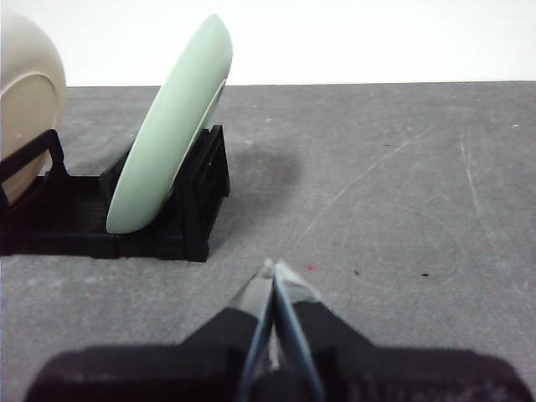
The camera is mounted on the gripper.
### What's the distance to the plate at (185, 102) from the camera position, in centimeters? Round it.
about 24 centimeters

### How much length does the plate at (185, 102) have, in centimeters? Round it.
about 17 centimeters

